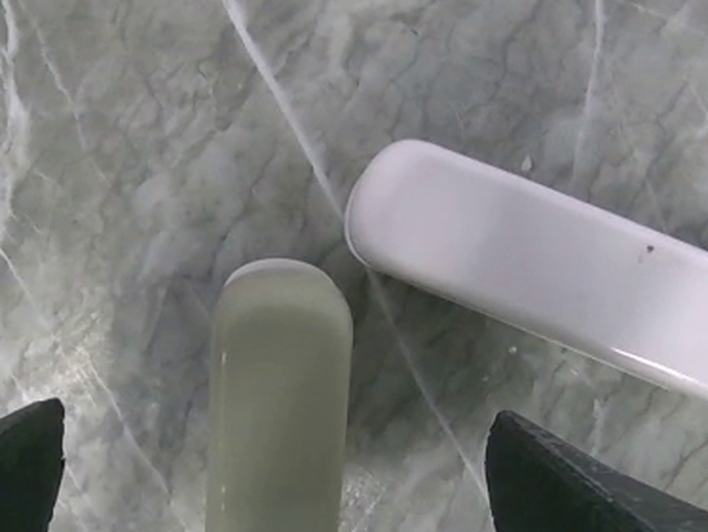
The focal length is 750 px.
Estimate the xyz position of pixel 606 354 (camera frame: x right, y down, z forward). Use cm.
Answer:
(5.1, 1.8, 15.5)

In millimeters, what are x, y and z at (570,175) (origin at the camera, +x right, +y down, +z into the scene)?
(55, -23, 198)

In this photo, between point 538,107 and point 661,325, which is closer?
point 661,325

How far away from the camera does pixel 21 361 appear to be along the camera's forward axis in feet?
0.60

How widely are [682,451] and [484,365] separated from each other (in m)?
0.06

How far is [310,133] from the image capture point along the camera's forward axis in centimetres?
19.0

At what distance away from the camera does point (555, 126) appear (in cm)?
19.7

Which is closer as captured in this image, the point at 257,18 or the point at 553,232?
the point at 553,232

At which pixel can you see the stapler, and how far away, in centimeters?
[598,278], 15.3 centimeters

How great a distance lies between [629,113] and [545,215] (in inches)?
2.45

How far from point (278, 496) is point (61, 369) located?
0.243 feet

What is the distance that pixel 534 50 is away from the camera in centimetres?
19.6

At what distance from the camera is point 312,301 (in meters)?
0.14

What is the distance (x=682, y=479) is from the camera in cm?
20.6

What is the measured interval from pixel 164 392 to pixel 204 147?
0.06 meters

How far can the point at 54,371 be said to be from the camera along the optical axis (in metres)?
0.18

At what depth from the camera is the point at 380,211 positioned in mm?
156
